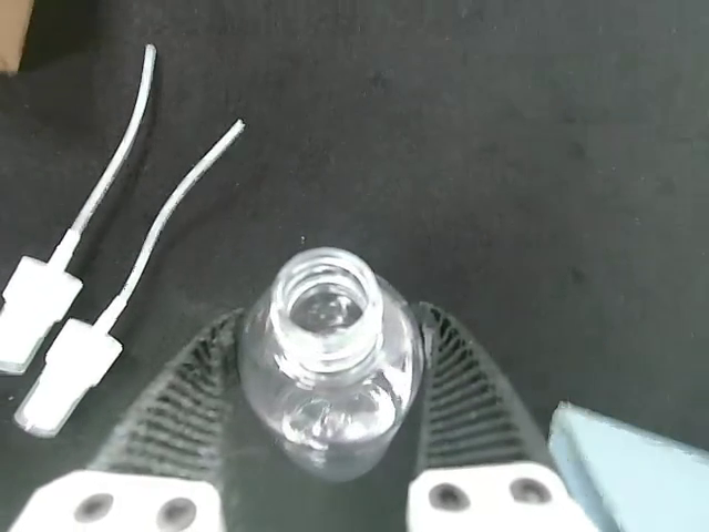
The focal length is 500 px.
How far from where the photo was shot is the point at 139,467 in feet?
0.276

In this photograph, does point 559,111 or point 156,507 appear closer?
point 156,507

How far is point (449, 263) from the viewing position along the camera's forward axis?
248 mm

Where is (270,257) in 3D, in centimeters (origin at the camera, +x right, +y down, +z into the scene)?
(-3.6, -0.2, 23.1)

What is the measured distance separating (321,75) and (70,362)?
16.8cm

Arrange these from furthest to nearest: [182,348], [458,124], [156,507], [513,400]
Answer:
[458,124] → [182,348] → [513,400] → [156,507]

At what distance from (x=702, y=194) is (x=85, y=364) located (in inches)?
12.57

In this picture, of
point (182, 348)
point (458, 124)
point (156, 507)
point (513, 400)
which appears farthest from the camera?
point (458, 124)

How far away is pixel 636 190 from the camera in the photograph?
271mm

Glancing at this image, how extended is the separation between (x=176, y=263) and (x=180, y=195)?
31mm

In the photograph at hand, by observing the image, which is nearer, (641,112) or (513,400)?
(513,400)

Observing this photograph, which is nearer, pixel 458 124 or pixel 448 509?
pixel 448 509

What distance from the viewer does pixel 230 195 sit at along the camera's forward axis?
231 mm

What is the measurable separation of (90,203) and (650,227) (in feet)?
0.911

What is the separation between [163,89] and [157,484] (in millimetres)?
196

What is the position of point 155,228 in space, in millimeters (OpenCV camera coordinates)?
(-85, -14, 223)

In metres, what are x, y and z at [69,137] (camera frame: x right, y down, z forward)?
(-0.121, -0.054, 0.219)

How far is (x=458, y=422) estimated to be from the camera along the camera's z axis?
0.308 ft

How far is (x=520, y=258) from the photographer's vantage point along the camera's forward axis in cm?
25.6

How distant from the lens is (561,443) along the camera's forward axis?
24.6 centimetres

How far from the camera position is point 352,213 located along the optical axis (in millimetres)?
241

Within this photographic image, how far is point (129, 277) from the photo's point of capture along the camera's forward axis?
219 millimetres

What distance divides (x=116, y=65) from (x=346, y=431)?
19.8 centimetres
